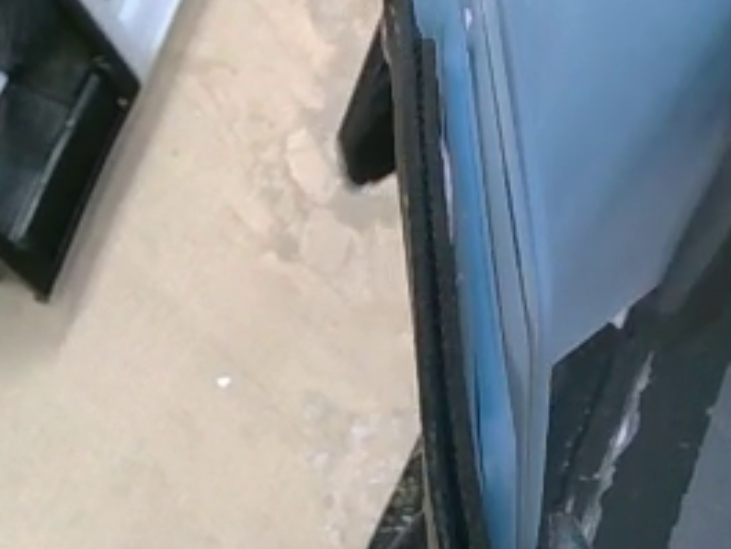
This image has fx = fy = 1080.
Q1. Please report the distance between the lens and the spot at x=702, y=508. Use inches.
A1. About 22.6 inches.

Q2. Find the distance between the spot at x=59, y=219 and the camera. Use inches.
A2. That's 19.5 inches.

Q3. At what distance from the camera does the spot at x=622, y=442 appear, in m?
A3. The depth is 0.576 metres.

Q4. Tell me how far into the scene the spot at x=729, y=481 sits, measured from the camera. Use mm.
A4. Roughly 588 millimetres from the viewpoint.

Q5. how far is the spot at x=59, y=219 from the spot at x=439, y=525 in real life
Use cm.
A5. Estimated: 41.9 centimetres.

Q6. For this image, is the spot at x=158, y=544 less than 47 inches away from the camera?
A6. Yes

